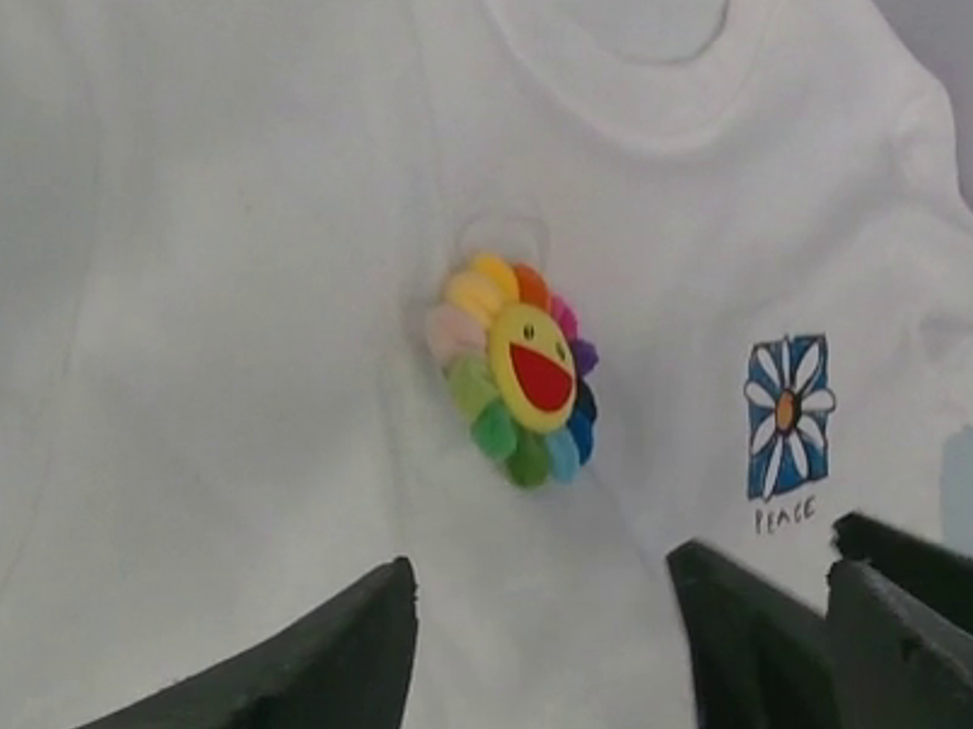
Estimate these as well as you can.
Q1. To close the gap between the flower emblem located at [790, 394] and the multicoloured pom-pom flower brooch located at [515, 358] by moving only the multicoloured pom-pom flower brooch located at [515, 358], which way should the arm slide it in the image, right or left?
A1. right

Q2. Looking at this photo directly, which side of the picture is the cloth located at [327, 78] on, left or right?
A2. left

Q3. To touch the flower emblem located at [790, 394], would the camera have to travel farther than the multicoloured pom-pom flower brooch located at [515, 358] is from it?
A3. yes

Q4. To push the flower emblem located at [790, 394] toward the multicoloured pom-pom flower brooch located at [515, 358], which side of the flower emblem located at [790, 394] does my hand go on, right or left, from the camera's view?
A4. right

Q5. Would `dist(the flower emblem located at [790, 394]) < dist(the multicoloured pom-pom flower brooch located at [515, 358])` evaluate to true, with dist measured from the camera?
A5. no

